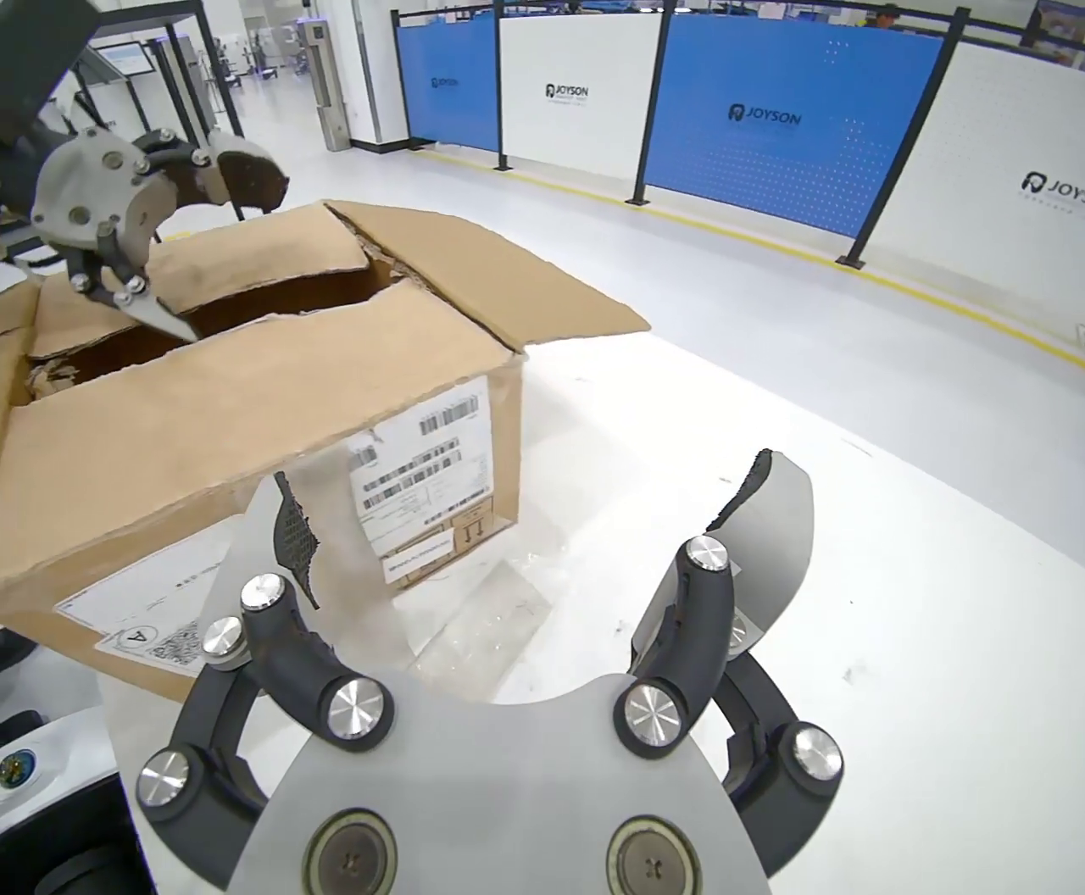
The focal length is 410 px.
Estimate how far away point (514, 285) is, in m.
0.27
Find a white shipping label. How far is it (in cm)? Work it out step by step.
Location: (424, 464)
Edges: (355, 502), (491, 435)
Size in the image = √((491 - 355)² + (502 - 435)²) = 152 px
Actual size ≈ 7.8 cm
Distance = focal length · actual size / size in the image = 410 · 7.8 / 152 = 21.0 cm
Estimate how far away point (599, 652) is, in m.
0.26
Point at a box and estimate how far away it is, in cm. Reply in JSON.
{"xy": [375, 330], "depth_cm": 22.8}
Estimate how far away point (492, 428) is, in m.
0.23
